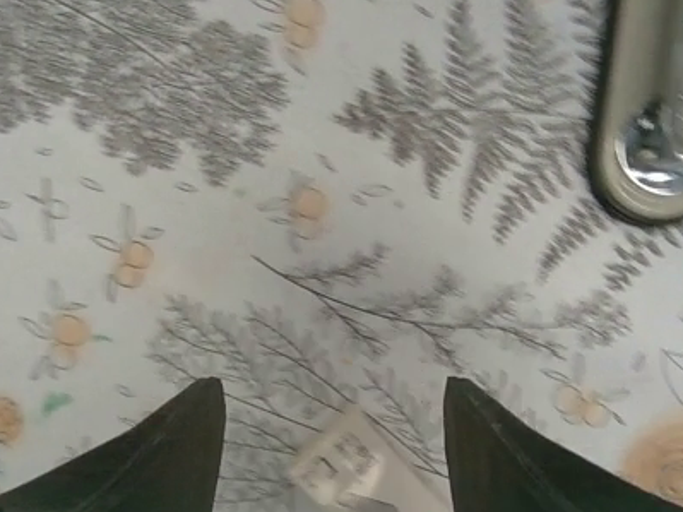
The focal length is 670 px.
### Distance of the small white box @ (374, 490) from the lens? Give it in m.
Its depth is about 0.208 m.

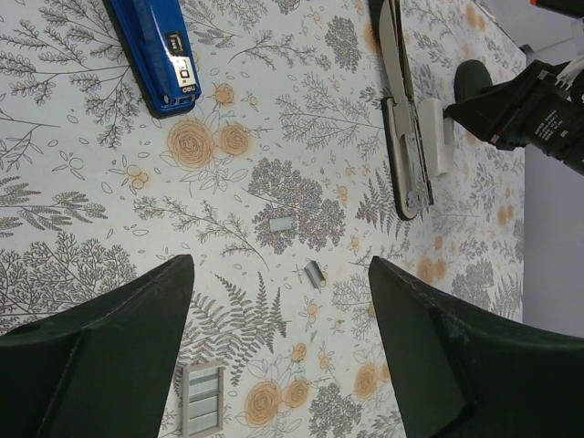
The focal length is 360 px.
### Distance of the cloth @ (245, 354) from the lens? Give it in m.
Its depth is about 0.314 m.

